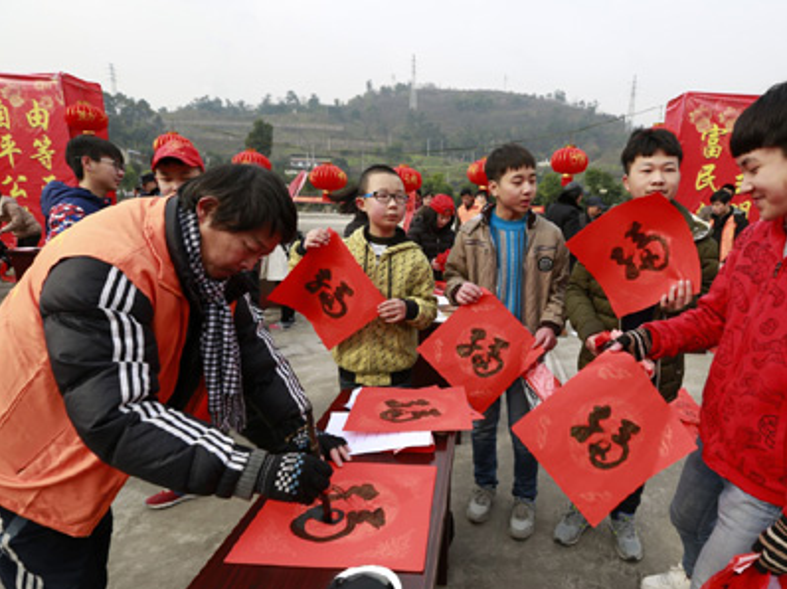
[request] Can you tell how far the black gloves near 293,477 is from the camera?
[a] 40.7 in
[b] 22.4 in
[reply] a
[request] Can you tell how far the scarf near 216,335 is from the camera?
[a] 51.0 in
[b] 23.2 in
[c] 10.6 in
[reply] a
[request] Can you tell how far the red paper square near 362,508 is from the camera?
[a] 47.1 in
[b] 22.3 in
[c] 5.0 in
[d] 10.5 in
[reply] a
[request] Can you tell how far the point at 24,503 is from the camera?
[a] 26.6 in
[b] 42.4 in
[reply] b
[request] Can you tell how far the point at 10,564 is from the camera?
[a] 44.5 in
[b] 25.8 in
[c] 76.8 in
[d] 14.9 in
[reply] a
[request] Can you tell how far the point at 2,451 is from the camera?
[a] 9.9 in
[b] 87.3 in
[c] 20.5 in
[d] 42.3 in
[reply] d
